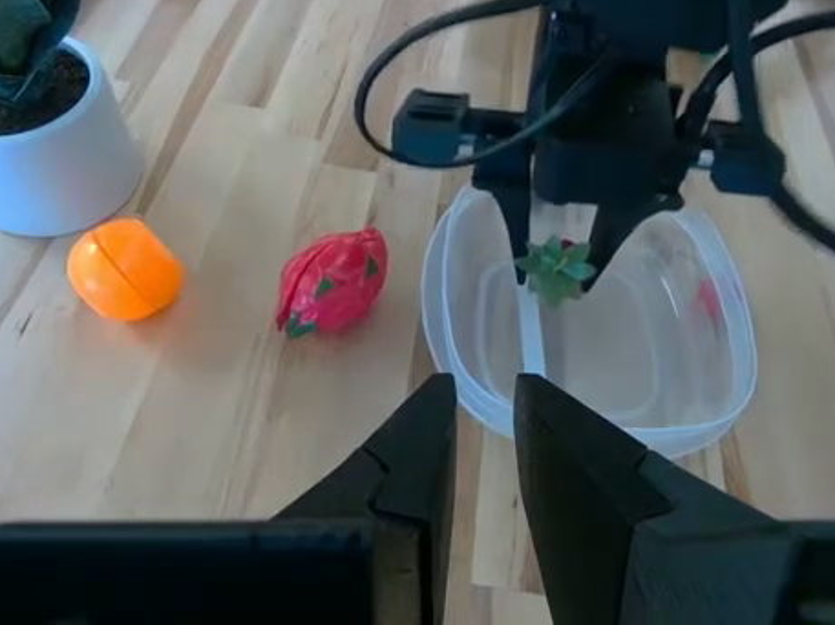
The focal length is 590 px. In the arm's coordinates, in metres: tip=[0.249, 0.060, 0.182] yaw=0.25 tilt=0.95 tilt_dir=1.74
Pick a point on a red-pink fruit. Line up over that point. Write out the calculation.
Red-pink fruit: at (331, 284)
Going straight down, the gripper lands at: (422, 585)
Gap right in the image ~ -0.052 m
Gap up in the image ~ 0.133 m
Image right, in the arm's axes = (cos(yaw), sin(yaw)) = (cos(0.25), sin(0.25)) = (0.969, 0.247)
Image up, in the arm's axes = (-sin(yaw), cos(yaw)) = (-0.247, 0.969)
Move = gap right * image right + gap up * image up = -0.052 * (0.969, 0.247) + 0.133 * (-0.247, 0.969) = (-0.083, 0.116) m
Target = tip + move = (0.249, 0.060) + (-0.083, 0.116) = (0.166, 0.176) m
Distance to move = sqrt((-0.083)**2 + 0.116**2) = 0.143 m
Already lined up (within 0.02 m)? 0.143 >= 0.02, so no
